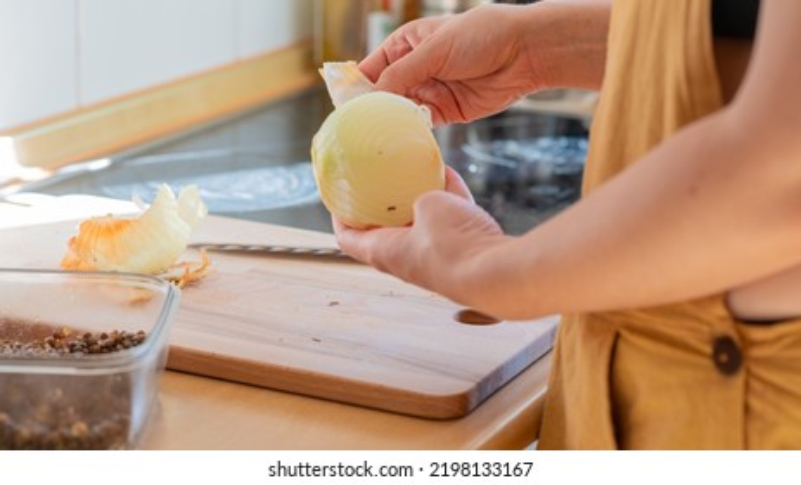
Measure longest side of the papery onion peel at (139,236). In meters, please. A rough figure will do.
0.1 m

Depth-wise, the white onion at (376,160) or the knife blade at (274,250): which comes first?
the white onion

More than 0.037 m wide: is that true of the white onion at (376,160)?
yes

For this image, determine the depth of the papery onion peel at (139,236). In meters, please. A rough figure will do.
1.4 m

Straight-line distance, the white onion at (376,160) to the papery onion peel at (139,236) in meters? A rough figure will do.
0.2 m

